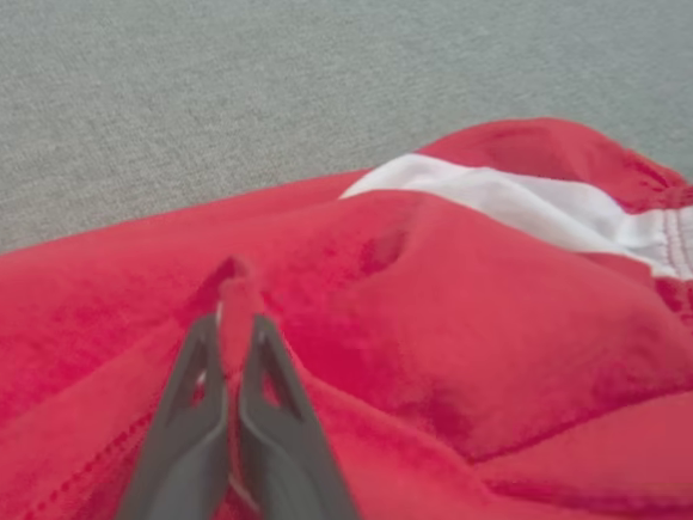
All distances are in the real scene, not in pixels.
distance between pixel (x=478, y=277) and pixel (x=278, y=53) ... 13 cm
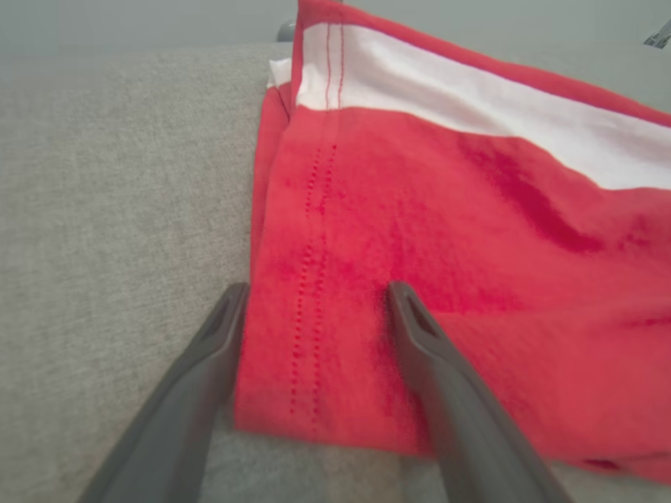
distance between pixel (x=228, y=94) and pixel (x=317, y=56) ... 4 cm
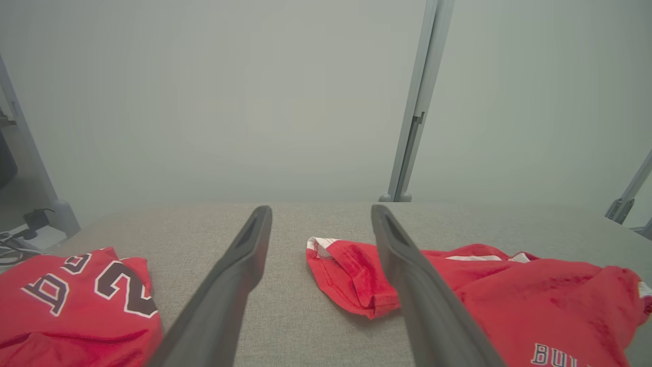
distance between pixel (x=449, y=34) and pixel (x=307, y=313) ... 73 cm
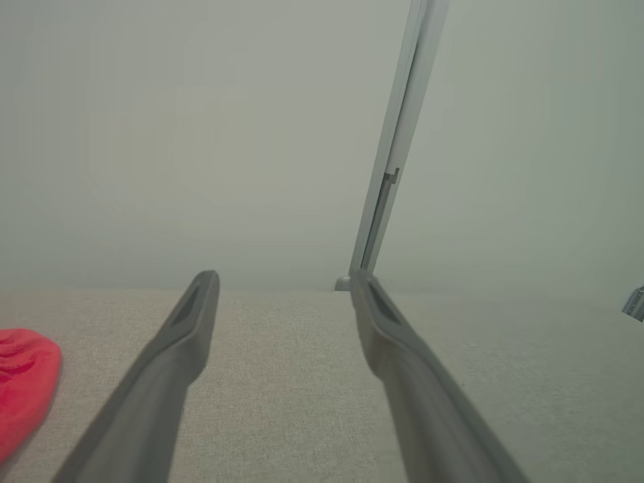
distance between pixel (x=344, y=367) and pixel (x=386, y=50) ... 57 cm
